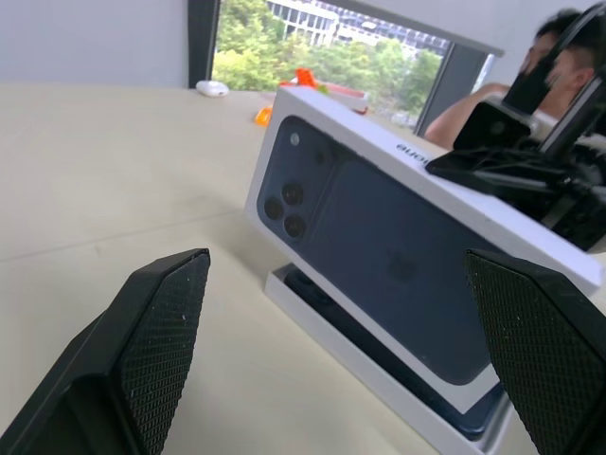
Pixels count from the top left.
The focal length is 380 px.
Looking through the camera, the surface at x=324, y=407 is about two hundred fifteen millimetres away.
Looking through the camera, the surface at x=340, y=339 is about two hundred forty-two millimetres away.
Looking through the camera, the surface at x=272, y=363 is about two hundred thirty-one millimetres away.
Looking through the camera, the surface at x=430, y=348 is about one hundred ninety-three millimetres away.
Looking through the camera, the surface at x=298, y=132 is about two hundred five millimetres away.
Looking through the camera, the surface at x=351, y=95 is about seven hundred ninety-nine millimetres away.
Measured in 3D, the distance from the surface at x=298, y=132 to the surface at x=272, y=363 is one hundred thirty-nine millimetres.
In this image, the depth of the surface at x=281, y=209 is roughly two hundred thirty-three millimetres.
